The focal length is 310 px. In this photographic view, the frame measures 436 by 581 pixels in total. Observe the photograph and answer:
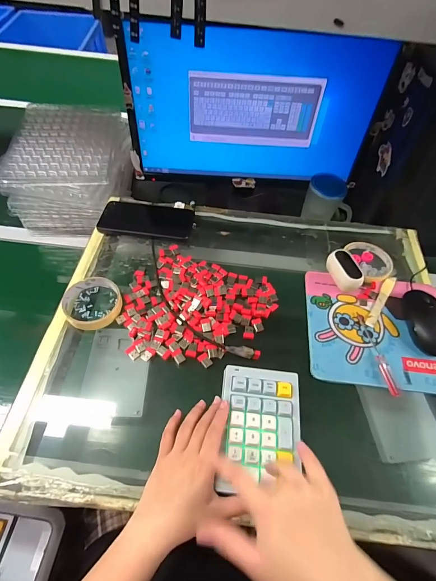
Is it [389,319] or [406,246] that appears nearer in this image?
[389,319]

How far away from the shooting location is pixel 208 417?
375 mm

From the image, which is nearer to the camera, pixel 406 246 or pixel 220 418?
pixel 220 418

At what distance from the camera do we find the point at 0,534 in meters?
0.58

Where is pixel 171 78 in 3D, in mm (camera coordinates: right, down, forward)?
(-87, -393, 582)

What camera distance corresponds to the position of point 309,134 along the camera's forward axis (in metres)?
0.65

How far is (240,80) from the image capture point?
0.58 meters

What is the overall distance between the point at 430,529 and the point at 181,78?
76.3cm

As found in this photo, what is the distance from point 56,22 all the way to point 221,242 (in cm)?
177.5

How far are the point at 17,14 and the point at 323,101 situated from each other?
1.74m

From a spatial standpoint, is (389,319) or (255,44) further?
(255,44)

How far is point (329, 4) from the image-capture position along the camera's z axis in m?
0.35

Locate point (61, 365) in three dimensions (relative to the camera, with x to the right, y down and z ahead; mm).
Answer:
(-216, 103, 434)

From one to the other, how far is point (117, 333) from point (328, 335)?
345mm

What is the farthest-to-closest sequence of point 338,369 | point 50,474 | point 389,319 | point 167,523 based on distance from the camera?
point 389,319 > point 338,369 > point 50,474 > point 167,523

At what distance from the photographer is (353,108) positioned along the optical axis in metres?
0.61

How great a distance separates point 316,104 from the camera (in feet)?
1.98

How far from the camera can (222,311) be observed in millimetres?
476

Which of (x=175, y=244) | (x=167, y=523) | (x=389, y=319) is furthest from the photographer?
(x=175, y=244)

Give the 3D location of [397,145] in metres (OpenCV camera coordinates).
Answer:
(0.322, -0.262, 0.565)

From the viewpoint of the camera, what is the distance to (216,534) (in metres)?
0.26

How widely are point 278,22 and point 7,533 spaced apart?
931 mm

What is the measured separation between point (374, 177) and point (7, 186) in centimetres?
72.7
